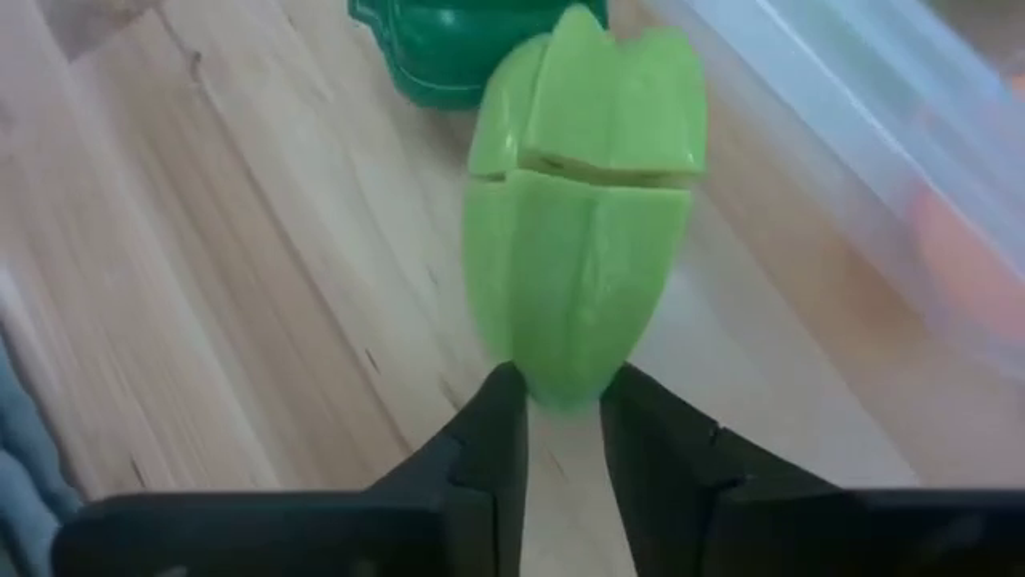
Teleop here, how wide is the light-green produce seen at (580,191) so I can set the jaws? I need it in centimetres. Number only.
4.1
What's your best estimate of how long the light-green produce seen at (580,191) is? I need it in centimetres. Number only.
6.8
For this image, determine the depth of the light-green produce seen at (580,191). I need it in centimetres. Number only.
9.1
